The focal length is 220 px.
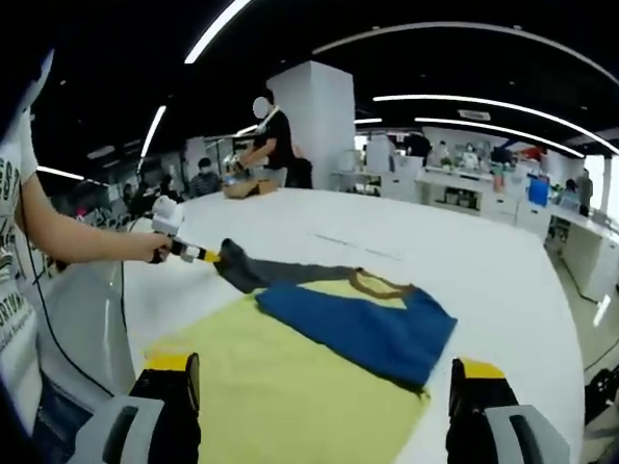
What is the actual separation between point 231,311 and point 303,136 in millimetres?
2959

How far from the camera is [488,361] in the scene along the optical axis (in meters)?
0.18

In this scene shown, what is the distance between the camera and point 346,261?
0.50 m

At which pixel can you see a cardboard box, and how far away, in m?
(249,186), 1.414 m

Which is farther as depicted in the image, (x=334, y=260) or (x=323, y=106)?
(x=323, y=106)

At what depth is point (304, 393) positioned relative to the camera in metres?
0.20

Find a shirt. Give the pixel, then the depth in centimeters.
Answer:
(279, 405), 18.7 centimeters

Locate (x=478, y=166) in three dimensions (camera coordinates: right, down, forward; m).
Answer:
(3.806, -1.623, 3.828)

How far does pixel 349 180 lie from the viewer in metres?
3.11

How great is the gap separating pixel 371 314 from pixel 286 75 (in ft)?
11.83

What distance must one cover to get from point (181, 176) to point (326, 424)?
568.1 centimetres

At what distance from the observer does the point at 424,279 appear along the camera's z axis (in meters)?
0.40

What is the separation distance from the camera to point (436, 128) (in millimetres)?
4554

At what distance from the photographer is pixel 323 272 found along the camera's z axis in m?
0.46

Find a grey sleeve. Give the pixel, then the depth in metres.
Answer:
(279, 272), 0.478 metres

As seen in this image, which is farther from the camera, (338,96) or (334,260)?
(338,96)

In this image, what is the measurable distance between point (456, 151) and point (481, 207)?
3.49 metres

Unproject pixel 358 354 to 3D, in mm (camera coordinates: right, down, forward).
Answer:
(62, 157, 248)

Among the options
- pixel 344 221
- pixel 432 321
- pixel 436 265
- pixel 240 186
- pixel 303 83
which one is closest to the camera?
pixel 432 321

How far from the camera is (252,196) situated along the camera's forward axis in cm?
146.6
